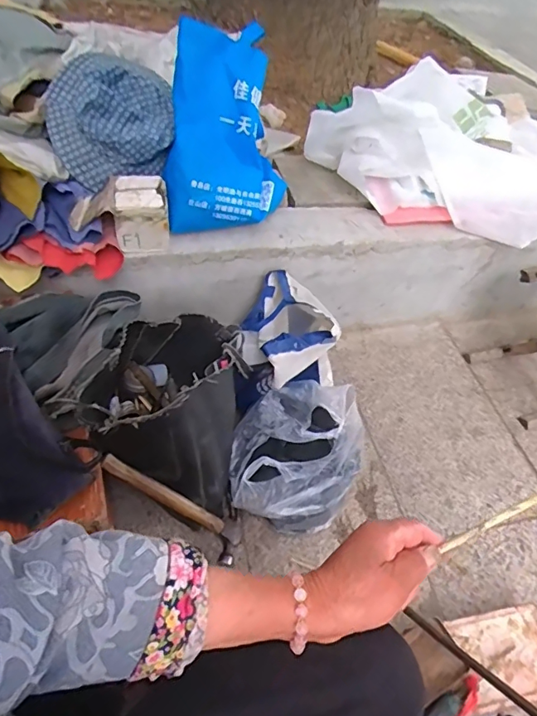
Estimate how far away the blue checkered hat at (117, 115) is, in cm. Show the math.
Edges: (95, 52), (95, 194)
Actual size ≈ 27.4 cm
Apparent size = 194 - 52 = 142 px
Focal length ≈ 480 px
Depth = focal length × actual size / apparent size = 480 × 27.4 / 142 = 92.6 cm
